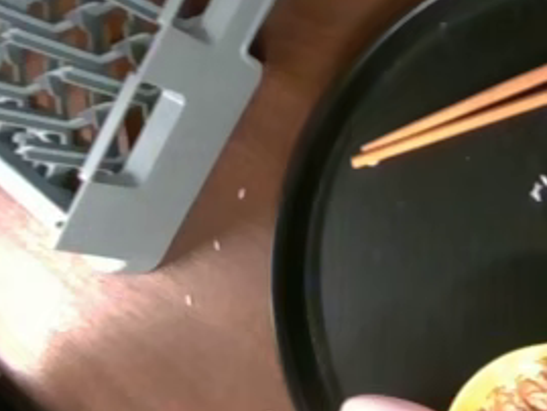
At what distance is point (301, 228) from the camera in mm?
406

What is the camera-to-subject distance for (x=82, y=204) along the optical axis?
36.7cm

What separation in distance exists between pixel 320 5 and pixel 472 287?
19.7cm

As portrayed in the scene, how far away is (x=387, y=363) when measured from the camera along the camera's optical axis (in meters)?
0.39

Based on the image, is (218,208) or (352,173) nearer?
(352,173)

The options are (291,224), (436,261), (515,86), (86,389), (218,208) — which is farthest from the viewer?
(86,389)

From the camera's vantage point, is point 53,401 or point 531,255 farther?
point 53,401

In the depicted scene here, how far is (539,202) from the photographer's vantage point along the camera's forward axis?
13.81 inches

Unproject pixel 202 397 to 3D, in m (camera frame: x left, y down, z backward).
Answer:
(0.047, 0.126, -0.442)

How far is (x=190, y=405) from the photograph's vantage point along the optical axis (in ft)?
1.46

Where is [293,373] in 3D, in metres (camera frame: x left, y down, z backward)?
(-0.012, 0.099, -0.395)

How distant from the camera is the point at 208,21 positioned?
1.230ft

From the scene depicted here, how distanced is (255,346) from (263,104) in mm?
156

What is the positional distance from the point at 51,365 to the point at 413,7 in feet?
1.19

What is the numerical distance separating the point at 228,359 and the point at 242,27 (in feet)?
0.69

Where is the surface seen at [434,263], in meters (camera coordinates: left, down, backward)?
(-0.091, 0.033, -0.375)

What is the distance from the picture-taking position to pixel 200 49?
0.37 m

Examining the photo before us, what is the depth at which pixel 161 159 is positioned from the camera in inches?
15.68

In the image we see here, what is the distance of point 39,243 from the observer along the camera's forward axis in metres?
0.51

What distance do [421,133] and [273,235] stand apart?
4.51 inches

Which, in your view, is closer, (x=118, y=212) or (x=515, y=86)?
(x=515, y=86)

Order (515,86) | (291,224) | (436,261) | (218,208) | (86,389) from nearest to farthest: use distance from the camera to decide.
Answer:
1. (515,86)
2. (436,261)
3. (291,224)
4. (218,208)
5. (86,389)

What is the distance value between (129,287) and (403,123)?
225 millimetres
